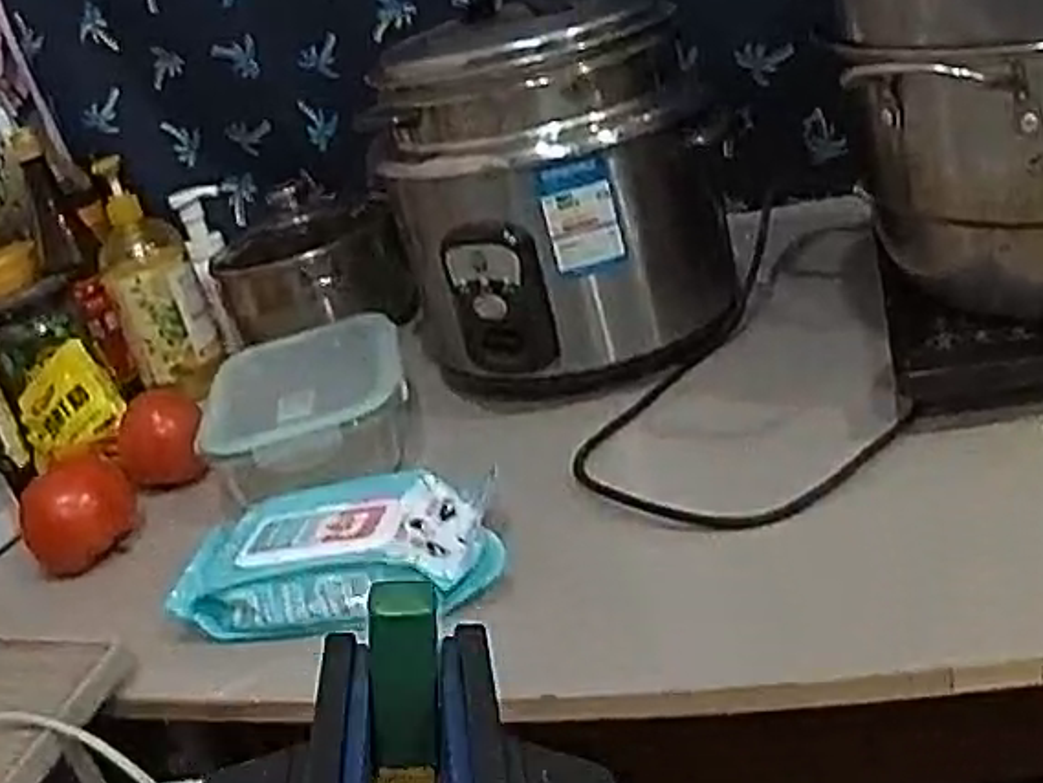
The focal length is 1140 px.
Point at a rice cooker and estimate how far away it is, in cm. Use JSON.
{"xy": [539, 145], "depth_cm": 74.1}
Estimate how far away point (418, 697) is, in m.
0.11
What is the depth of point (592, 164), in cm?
73.9
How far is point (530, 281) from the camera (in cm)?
76.8
